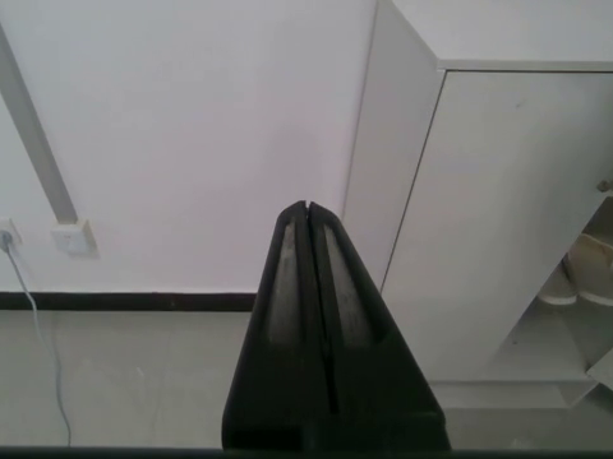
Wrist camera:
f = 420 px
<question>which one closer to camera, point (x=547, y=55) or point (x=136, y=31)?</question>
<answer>point (x=547, y=55)</answer>
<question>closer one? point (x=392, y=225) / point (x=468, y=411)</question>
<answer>point (x=392, y=225)</answer>
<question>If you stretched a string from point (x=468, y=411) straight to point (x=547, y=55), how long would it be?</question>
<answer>908 mm</answer>
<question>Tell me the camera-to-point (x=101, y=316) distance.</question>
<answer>1146 mm</answer>
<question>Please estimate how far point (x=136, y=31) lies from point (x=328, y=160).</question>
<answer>434 mm</answer>
